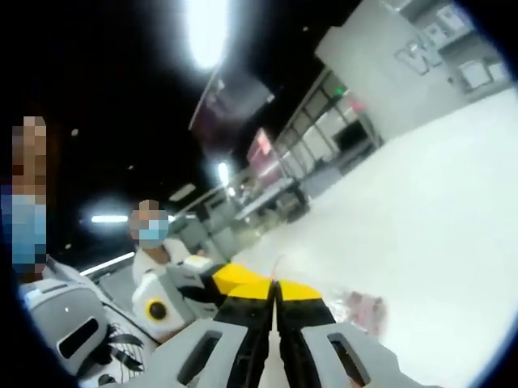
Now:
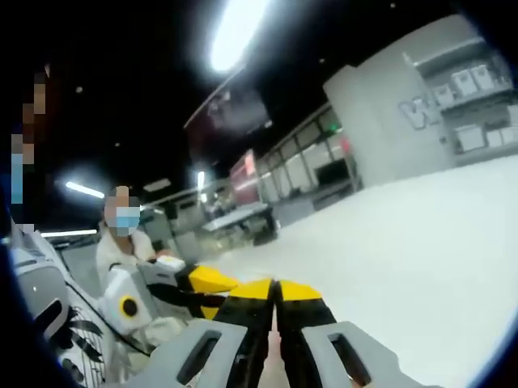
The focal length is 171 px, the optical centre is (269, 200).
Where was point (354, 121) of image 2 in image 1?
[357, 80]
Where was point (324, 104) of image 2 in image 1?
[323, 70]
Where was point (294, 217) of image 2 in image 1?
[322, 187]
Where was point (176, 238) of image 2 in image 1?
[213, 238]
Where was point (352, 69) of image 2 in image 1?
[339, 29]
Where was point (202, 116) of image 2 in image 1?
[203, 112]
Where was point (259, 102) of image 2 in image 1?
[255, 80]
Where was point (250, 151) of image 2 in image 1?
[261, 130]
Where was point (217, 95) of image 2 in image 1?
[211, 87]
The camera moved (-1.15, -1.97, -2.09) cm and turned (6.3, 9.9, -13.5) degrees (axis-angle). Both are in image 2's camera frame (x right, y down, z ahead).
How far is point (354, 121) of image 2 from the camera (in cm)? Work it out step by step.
In image 1: (357, 80)
Lens distortion: too large to triangulate
Estimated depth ~ 292.4 cm
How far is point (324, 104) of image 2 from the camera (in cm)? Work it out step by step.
In image 1: (323, 70)
Lens distortion: too large to triangulate
Estimated depth ~ 364.7 cm
